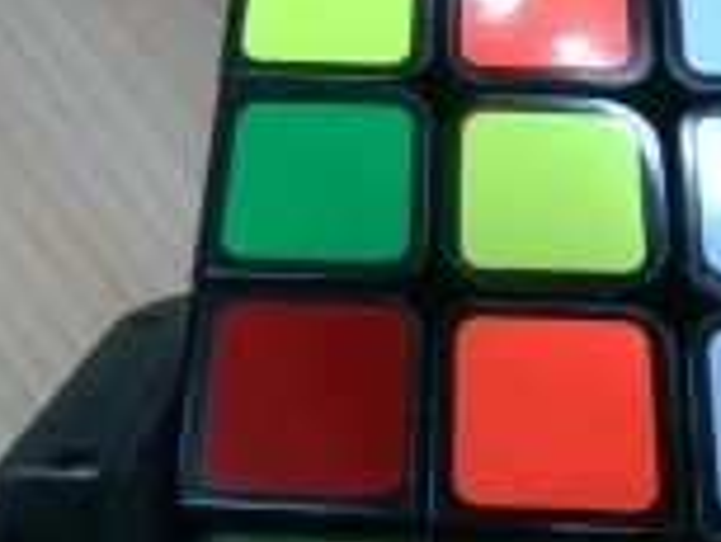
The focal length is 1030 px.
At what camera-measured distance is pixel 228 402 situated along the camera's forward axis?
6.6 centimetres

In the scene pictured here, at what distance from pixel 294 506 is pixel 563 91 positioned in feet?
0.12

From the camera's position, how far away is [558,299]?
0.224 feet

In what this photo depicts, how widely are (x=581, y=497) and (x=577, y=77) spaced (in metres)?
0.03

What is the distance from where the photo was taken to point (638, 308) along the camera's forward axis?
0.07 metres

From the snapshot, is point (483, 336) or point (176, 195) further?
point (176, 195)

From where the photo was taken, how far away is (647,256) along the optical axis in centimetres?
7.0

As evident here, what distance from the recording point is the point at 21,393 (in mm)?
157

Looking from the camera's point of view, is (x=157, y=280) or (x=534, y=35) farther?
(x=157, y=280)

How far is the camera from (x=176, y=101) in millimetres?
189

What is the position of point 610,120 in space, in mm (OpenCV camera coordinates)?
(18, -11, 75)

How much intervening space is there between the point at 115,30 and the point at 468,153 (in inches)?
5.41

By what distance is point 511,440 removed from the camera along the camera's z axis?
6.4cm

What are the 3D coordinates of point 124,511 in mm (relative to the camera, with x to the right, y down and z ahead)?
(-14, 15, 62)

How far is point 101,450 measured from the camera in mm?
62

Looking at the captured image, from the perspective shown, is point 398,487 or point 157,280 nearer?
point 398,487

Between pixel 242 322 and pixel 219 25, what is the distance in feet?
0.46

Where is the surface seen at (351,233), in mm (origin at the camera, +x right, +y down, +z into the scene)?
(-1, -3, 71)

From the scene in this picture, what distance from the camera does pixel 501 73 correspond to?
0.08 meters

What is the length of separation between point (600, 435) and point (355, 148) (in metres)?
0.03
